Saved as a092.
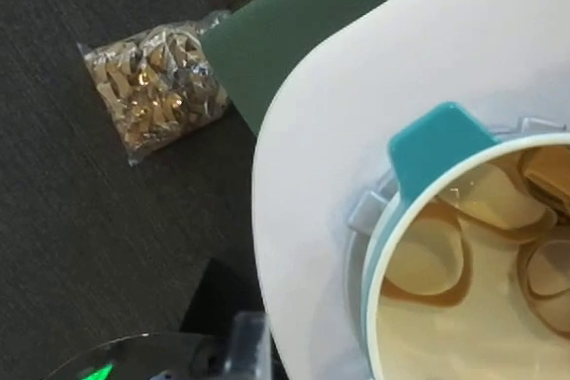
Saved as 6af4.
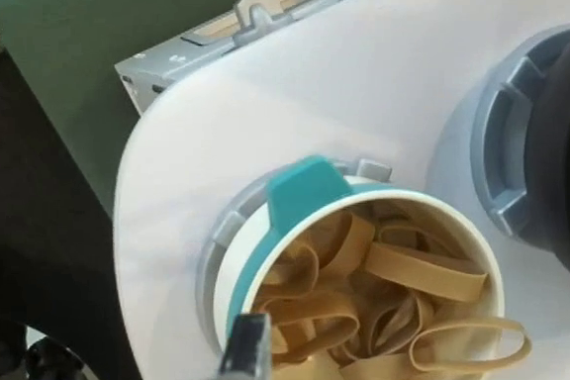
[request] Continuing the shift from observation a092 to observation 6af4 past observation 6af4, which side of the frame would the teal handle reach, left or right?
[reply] left
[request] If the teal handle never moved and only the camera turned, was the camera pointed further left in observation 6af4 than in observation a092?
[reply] no
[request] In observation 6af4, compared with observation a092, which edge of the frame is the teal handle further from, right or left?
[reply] right
